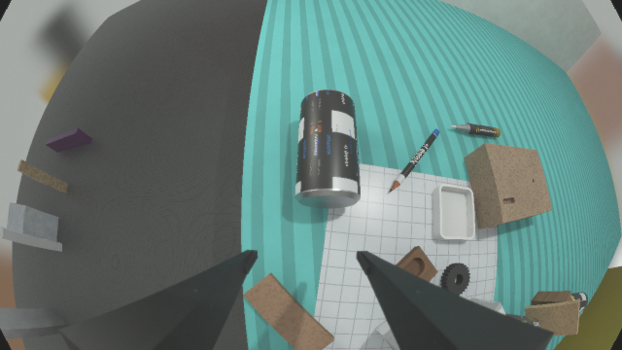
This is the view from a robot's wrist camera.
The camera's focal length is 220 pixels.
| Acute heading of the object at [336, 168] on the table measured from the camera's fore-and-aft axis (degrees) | 3° |
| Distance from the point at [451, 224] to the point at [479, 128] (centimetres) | 17.6 centimeters |
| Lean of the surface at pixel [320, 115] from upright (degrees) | 70° |
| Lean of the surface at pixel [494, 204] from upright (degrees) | 0° |
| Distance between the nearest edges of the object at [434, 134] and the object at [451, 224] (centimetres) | 4.1 centimeters |
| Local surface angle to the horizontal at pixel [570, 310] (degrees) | 79° |
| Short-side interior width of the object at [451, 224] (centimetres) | 5.6 centimeters |
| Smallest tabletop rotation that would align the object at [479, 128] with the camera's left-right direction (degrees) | 1° |
